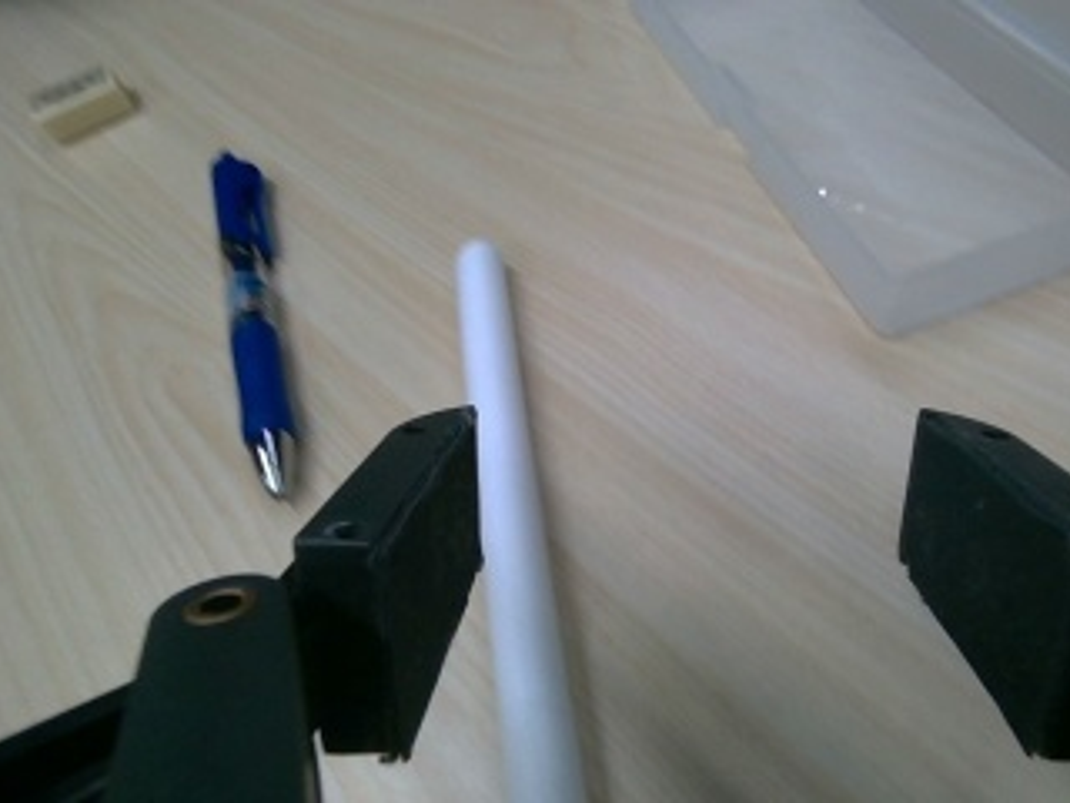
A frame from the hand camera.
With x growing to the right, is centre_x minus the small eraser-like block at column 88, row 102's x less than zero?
no
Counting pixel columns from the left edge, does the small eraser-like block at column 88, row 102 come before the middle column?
yes
